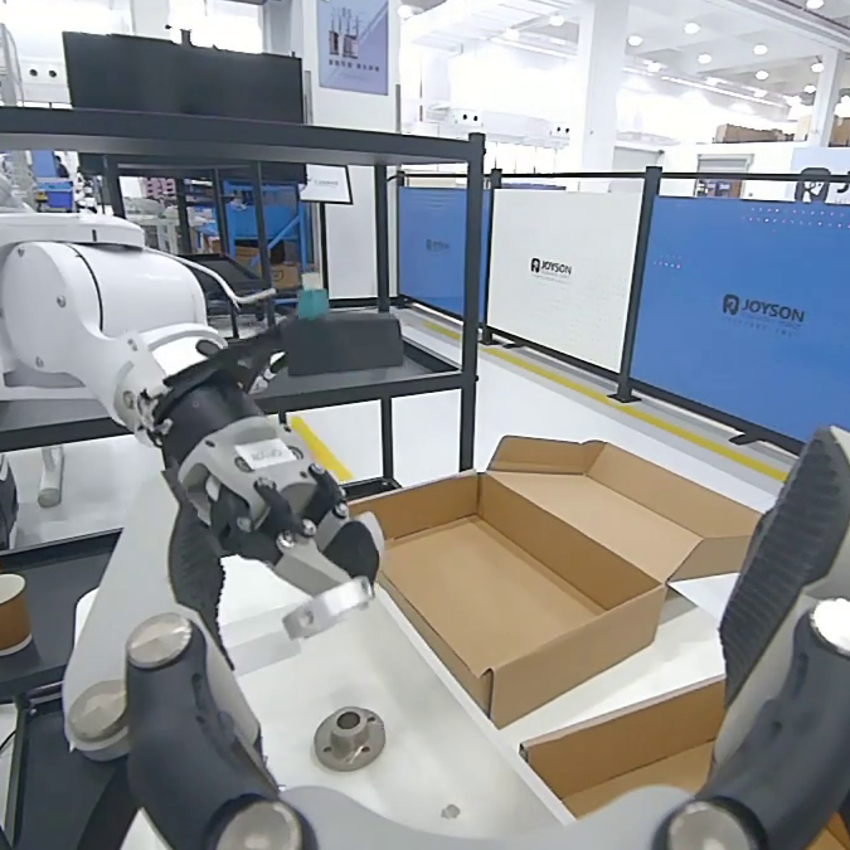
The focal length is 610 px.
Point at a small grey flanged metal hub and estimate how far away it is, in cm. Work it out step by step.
Location: (353, 732)
Opposite edges: (314, 739), (385, 739)
Apparent span = 385 - 314 = 71 px
Physical span: about 5.3 cm
Distance from the camera = focal length * physical span / apparent span = 610 * 5.3 / 71 = 45.5 cm
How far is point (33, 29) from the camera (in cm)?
452.5
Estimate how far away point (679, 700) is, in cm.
44.0
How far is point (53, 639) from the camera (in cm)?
78.5
